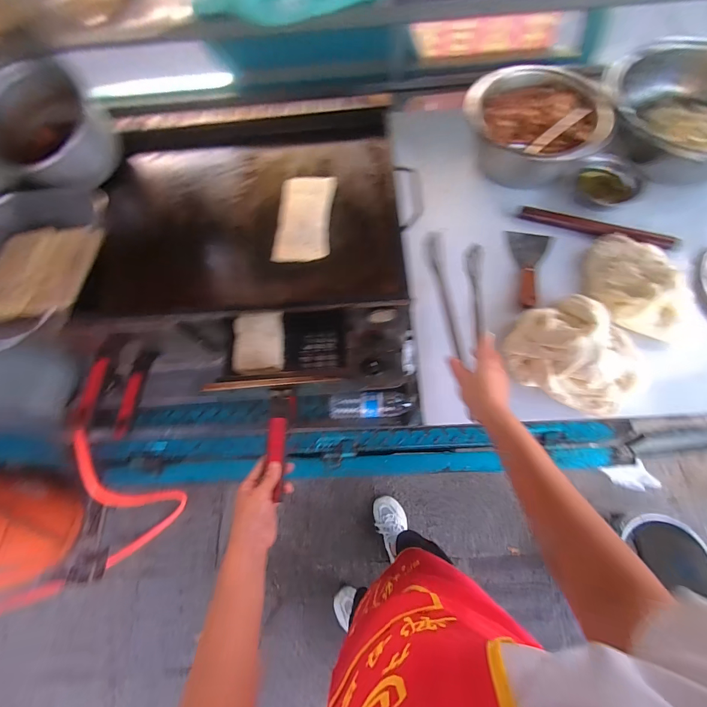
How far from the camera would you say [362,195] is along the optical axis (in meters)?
0.724

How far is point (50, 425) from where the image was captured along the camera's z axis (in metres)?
0.824

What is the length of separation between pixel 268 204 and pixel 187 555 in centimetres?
129.1

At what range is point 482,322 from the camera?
1.874 feet

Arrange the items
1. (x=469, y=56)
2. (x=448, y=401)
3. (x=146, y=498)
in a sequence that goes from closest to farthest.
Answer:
1. (x=448, y=401)
2. (x=469, y=56)
3. (x=146, y=498)

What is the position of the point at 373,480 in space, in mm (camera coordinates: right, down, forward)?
(80, 505, 1341)

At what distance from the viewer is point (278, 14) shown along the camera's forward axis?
546mm

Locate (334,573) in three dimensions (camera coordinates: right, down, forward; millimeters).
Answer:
(-71, 801, 1227)

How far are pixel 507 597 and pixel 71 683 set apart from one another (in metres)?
1.513

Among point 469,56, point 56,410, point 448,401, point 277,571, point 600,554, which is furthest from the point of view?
point 277,571

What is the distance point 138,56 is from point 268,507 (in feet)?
3.295

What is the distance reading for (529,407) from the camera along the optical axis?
64.9 centimetres

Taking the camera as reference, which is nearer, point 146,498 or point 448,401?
point 448,401

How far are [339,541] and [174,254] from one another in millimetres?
1124

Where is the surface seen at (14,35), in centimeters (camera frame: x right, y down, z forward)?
(-58.3, -54.7, 57.7)

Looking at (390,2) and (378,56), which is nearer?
(390,2)

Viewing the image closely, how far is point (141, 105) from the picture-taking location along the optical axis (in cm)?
81.5

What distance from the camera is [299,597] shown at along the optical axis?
1.199 m

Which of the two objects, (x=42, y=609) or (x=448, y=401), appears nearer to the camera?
(x=448, y=401)

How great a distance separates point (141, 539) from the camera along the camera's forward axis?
4.085ft

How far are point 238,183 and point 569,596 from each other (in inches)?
35.58

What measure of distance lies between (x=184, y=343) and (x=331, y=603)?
41.41 inches

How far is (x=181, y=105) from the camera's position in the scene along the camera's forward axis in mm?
882
